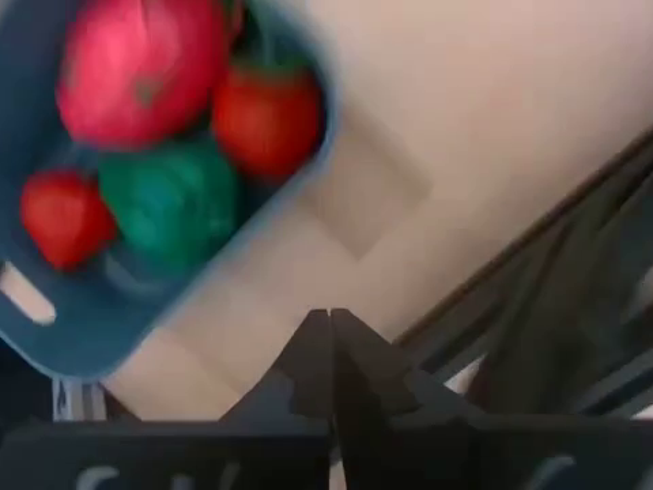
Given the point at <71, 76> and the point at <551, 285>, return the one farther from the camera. the point at <551, 285>
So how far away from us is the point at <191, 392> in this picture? 23.3 cm
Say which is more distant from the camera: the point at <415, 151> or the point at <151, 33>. the point at <415, 151>
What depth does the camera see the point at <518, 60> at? 16.6 cm
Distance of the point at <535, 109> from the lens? 17.0 cm
